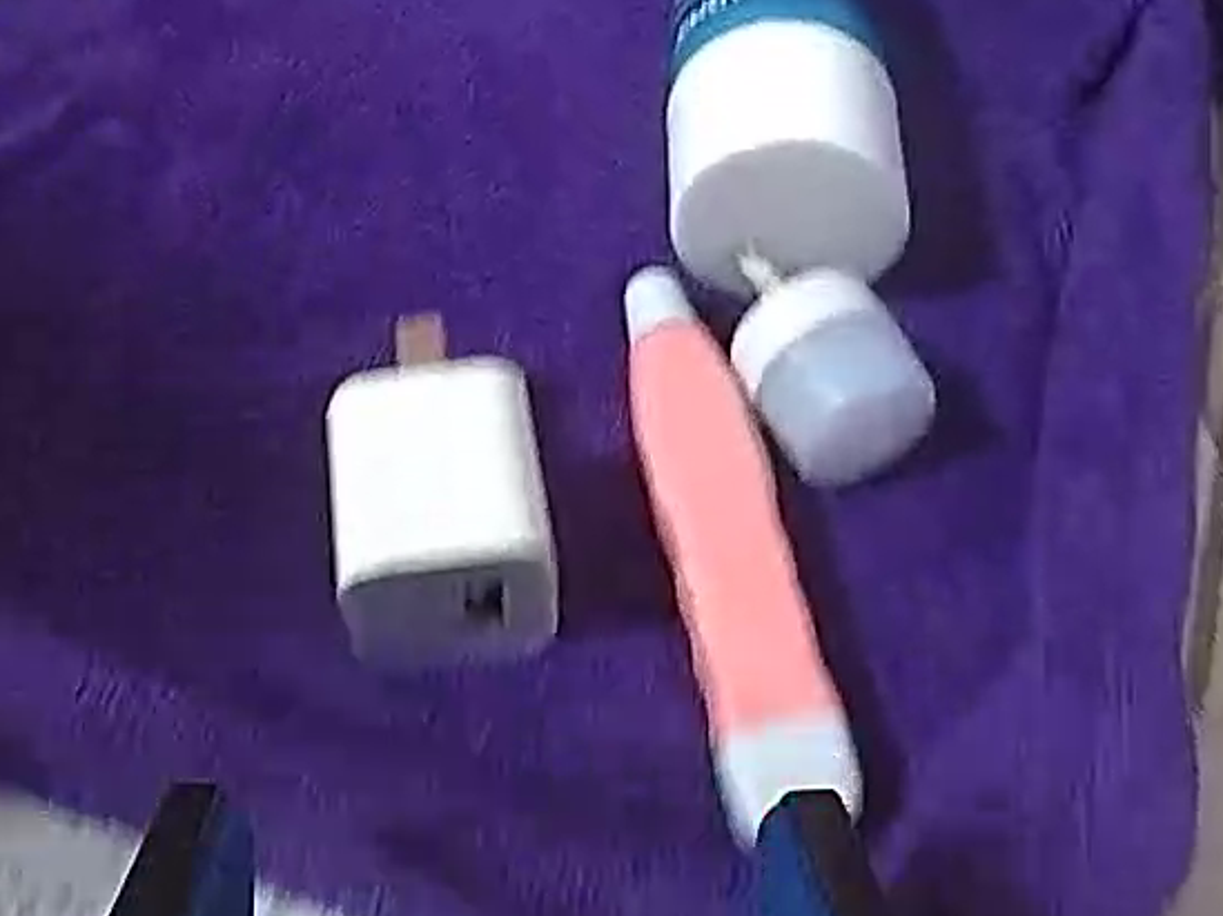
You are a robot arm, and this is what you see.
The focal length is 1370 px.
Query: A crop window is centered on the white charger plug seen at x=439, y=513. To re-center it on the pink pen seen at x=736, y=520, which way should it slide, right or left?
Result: right
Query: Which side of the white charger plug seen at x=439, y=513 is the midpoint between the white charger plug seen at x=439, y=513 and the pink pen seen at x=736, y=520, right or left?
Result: right
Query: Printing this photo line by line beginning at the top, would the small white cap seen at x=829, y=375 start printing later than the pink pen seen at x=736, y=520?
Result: no
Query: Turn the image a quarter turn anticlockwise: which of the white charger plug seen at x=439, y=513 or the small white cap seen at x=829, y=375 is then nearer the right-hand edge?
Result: the white charger plug
